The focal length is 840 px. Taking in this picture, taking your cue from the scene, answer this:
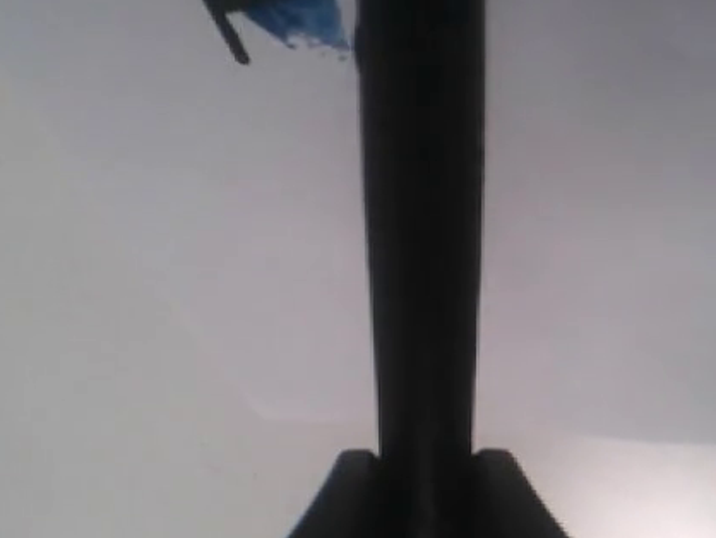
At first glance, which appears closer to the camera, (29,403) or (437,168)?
(437,168)

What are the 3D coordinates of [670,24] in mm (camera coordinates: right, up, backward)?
(38, 30, -101)

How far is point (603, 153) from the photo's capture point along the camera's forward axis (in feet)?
0.385

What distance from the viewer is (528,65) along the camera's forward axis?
11.3cm

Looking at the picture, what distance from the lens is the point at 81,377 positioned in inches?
9.09

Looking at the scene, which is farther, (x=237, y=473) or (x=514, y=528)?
(x=237, y=473)

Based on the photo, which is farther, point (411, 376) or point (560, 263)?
point (560, 263)

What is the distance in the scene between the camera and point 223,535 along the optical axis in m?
0.271

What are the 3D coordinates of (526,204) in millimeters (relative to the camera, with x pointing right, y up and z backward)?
(26, 10, -129)

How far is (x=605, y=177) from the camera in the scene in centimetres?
12.0

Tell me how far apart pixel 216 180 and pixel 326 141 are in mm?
27

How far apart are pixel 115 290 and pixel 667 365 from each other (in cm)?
12.0

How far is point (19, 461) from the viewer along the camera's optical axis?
0.294 m

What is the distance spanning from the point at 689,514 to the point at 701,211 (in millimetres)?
79

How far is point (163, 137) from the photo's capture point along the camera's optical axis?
15.2 centimetres

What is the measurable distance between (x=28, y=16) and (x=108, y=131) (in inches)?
0.88

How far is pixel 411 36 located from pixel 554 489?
0.407 feet

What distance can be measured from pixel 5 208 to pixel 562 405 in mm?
125

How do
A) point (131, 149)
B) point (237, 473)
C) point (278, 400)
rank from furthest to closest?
point (237, 473), point (278, 400), point (131, 149)

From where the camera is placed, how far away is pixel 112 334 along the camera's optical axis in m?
0.209

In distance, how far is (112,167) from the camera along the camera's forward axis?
0.164 m

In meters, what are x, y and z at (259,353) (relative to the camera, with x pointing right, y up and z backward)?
(-0.022, -0.019, -0.189)

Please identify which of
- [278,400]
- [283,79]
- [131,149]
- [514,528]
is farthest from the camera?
[278,400]
